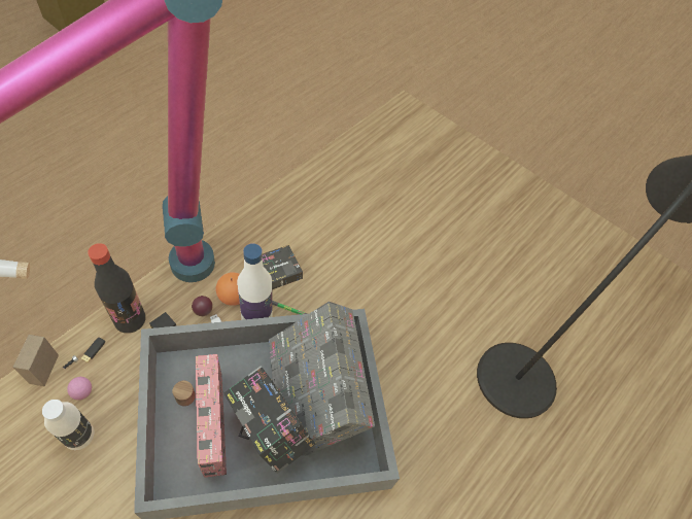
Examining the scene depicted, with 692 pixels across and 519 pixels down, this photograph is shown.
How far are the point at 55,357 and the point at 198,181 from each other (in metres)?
0.42

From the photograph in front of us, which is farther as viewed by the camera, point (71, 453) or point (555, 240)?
point (555, 240)

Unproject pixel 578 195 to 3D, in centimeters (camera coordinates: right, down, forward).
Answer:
(95.3, -26.5, 237.8)

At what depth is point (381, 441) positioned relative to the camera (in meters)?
0.92

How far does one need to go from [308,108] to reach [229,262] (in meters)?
1.53

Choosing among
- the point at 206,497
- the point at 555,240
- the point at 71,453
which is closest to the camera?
the point at 206,497

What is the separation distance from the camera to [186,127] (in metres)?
0.81

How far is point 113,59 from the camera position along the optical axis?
257.7 cm

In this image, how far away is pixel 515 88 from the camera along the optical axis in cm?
272.6

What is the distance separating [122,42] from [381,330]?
68.1 centimetres

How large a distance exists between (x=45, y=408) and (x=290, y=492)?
390 millimetres

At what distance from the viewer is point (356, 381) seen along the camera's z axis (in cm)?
88.6

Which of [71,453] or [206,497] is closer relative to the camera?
[206,497]

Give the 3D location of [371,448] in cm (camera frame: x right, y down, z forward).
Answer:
(4.3, 32.4, 96.9)

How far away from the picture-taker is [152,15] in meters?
0.65

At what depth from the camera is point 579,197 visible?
2.37 m

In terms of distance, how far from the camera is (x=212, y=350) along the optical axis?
1036 mm

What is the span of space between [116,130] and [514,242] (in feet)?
5.88

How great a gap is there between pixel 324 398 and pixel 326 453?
5.46 inches

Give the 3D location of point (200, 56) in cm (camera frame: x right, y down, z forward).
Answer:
(-18.9, -26.3, 71.8)

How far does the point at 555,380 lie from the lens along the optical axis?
1.06 meters

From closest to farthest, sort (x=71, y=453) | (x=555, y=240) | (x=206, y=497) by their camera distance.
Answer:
(x=206, y=497) → (x=71, y=453) → (x=555, y=240)
